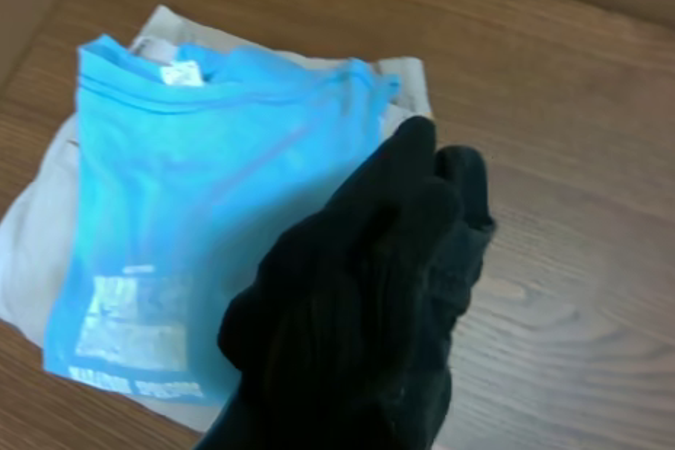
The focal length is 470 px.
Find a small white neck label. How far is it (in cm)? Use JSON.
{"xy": [182, 72], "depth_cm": 32.9}
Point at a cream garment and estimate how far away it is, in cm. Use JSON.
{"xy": [22, 238], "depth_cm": 32.6}
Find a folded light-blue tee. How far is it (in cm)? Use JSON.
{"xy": [205, 174], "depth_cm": 29.8}
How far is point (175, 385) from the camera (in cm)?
26.1
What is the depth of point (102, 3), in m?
0.443
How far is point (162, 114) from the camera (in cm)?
31.9
